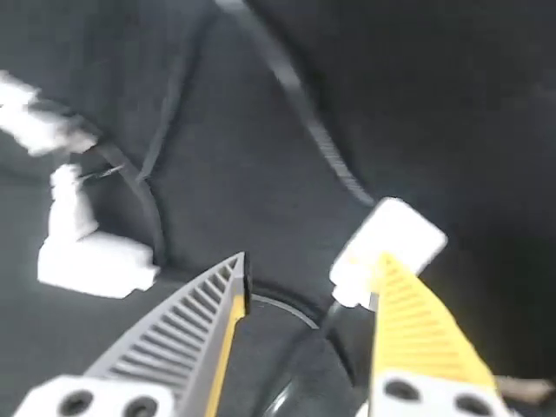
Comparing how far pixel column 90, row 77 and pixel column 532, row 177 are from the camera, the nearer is pixel column 532, row 177.
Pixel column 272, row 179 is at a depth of 8 in.
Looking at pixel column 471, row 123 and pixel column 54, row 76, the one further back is pixel column 54, row 76.
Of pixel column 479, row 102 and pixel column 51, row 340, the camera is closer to pixel column 479, row 102.
